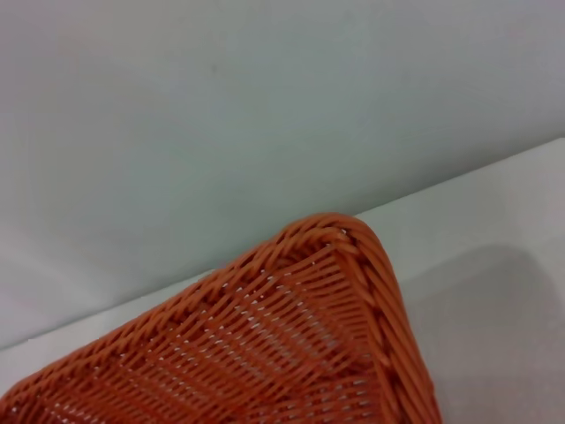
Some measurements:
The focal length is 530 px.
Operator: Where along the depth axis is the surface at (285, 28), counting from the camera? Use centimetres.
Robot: Approximately 30.8cm
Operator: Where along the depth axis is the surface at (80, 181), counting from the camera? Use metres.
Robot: Approximately 0.410m
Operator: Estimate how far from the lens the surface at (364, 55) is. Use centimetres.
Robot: Approximately 32.3cm
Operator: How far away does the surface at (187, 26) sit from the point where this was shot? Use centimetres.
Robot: Approximately 30.6cm
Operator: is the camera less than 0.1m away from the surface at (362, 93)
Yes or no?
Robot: No
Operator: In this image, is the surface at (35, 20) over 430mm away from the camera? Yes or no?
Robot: No
